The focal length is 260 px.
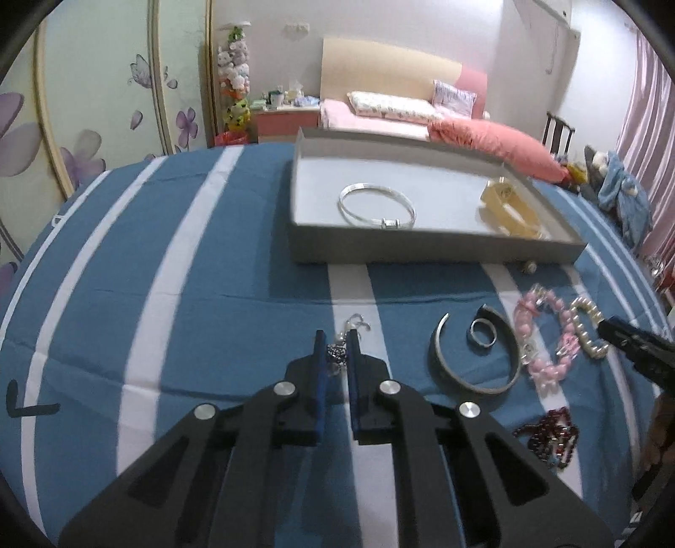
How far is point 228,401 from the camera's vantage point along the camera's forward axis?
0.374 feet

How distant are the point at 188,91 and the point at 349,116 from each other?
1102 millimetres

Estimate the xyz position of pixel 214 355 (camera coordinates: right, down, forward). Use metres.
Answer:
(-0.069, 0.045, 0.130)

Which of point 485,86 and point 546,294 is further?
point 485,86

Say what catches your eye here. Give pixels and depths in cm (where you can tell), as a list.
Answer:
- grey cuff (475, 358): 14.0 cm
- dark red bead string (549, 436)
- silver bangle (376, 206)
- small earring (338, 353): 13.6 cm
- ring (483, 333)
- bedspread (203, 304): 15.1 cm

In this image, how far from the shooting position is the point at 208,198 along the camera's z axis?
231 millimetres

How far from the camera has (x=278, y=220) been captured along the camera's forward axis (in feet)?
0.699

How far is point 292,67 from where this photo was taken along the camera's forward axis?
59.58 inches

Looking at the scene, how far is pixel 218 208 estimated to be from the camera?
0.726ft

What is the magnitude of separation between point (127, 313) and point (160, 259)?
0.179 feet

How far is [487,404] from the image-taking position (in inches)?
4.73

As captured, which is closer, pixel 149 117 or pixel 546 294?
pixel 546 294

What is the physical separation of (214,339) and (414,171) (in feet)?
0.957

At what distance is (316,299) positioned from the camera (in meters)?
0.162

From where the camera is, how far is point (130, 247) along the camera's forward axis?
180 mm

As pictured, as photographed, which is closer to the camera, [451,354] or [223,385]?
[223,385]

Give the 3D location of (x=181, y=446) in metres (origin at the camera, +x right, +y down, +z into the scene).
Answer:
(-0.040, 0.044, 0.046)

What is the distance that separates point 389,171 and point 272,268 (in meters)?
0.200
